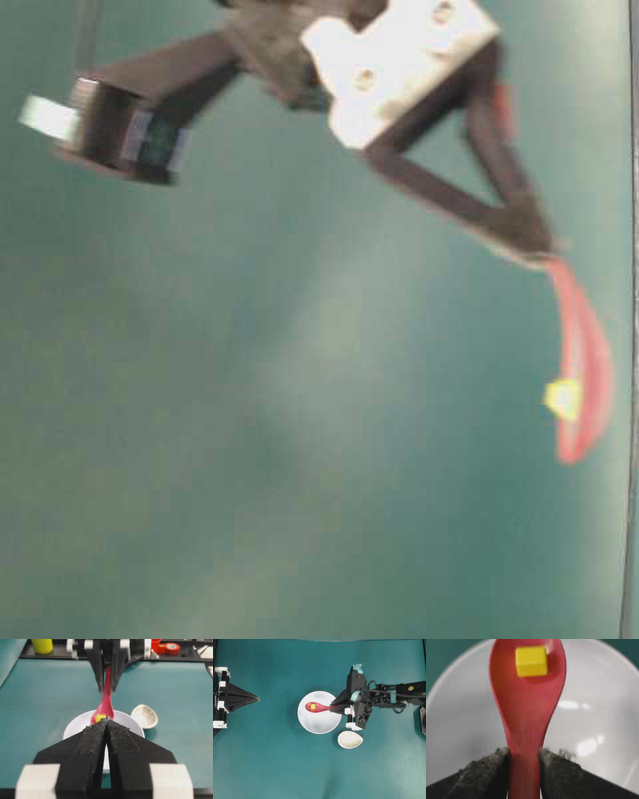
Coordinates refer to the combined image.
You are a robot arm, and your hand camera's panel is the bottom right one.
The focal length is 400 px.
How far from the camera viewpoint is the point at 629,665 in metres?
0.259

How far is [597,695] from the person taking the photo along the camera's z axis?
290mm

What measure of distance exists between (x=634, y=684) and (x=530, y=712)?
0.108 metres

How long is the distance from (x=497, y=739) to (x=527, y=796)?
140 mm

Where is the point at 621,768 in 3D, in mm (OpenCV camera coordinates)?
(61, 33, 270)

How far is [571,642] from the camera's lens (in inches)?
10.86

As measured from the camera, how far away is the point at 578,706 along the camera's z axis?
301mm

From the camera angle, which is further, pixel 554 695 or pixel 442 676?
pixel 442 676

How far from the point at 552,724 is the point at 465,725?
67 millimetres

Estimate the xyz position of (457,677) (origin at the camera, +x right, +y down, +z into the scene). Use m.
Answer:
(-0.051, -0.028, 0.273)

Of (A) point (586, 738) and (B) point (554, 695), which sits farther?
(A) point (586, 738)

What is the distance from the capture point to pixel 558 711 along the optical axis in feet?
1.001

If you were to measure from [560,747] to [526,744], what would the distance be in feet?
0.432

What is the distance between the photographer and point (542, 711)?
0.178 metres

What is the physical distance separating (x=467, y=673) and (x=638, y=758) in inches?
5.05

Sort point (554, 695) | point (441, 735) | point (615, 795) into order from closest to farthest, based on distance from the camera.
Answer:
point (615, 795)
point (554, 695)
point (441, 735)

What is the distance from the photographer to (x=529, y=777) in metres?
0.162

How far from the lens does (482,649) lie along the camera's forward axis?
27.4 centimetres

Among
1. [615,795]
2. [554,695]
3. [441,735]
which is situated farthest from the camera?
[441,735]

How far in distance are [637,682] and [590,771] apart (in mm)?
74

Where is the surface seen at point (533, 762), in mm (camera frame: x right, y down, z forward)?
(0, 18, 166)

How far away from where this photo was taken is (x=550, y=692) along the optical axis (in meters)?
0.181

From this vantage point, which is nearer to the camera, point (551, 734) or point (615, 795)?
point (615, 795)
